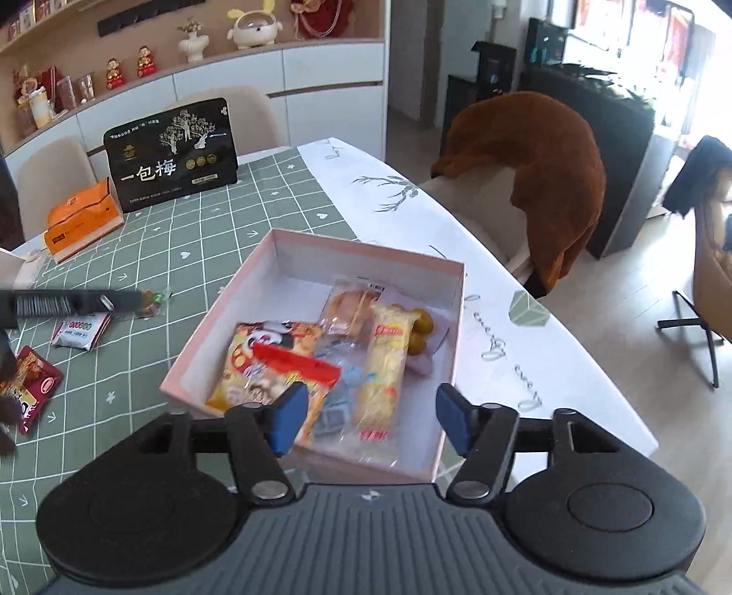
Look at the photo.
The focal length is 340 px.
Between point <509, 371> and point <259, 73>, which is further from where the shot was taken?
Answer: Point <259, 73>.
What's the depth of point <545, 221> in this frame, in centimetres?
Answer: 75.0 cm.
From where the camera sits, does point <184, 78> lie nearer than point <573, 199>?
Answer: No.
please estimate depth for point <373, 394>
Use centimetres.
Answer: 24.8 cm.
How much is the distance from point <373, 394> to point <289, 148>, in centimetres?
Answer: 60.8 cm.
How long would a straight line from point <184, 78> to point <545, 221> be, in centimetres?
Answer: 128.4 cm.
